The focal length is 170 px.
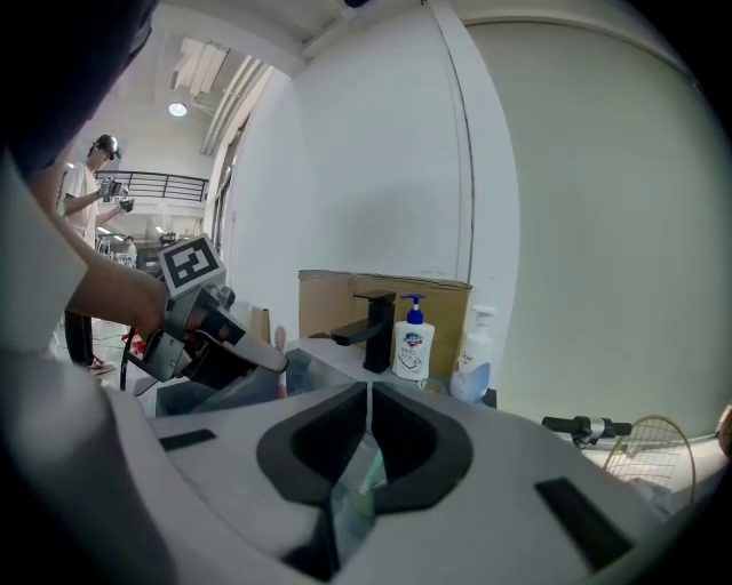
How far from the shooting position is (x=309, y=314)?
642 millimetres

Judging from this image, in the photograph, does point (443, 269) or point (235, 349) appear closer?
point (235, 349)

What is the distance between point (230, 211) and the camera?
4.945ft

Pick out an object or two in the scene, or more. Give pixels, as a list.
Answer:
- clear cup (357, 479)

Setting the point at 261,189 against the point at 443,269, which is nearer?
the point at 443,269

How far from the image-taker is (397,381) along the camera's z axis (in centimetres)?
32.3

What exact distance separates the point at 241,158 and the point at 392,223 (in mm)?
2257

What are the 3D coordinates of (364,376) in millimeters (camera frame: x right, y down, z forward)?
(-9, 166, 332)

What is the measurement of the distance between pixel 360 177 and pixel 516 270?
19.87 inches

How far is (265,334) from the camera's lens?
92.3cm

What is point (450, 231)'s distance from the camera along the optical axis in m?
0.36

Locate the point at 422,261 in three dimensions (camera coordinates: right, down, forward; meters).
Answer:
(0.131, -0.083, 0.406)

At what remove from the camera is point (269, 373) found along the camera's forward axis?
0.18 m

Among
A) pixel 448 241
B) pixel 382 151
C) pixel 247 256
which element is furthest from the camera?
pixel 247 256

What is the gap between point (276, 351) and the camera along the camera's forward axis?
0.599 ft

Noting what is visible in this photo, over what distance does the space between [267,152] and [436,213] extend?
54.16 inches

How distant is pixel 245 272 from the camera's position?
1146 millimetres

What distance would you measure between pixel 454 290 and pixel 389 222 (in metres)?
0.25
